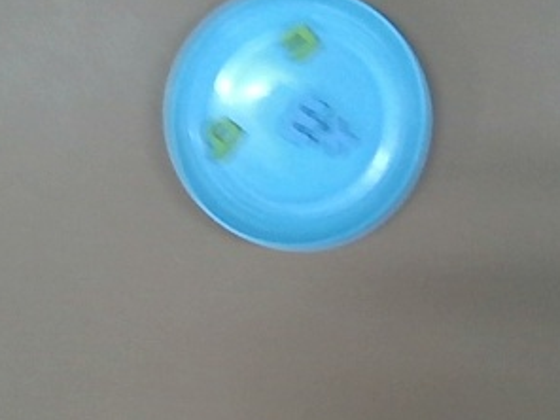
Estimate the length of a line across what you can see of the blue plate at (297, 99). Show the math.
Actual size ≈ 20.2 cm
Edges: (165, 117), (430, 117)
Size in pixels = 430 − 165 = 265 px
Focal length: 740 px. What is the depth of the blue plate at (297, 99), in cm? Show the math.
Depth = focal length × actual size / size in pixels = 740 × 20.2 / 265 = 56.4 cm
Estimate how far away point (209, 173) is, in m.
0.583
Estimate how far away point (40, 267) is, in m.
0.614
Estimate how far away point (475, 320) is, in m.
0.605
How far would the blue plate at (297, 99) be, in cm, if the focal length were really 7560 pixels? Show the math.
Depth = focal length × actual size / size in pixels = 7560 × 20.2 / 265 = 576.3 cm
